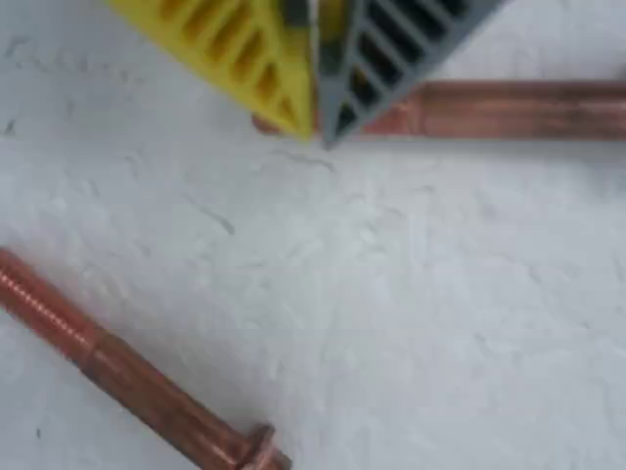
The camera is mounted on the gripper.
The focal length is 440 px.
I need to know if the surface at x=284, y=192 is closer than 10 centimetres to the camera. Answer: No.
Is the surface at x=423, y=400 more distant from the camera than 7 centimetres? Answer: Yes.
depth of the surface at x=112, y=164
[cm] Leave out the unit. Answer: 15.3
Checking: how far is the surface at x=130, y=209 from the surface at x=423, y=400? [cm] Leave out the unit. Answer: 11.5
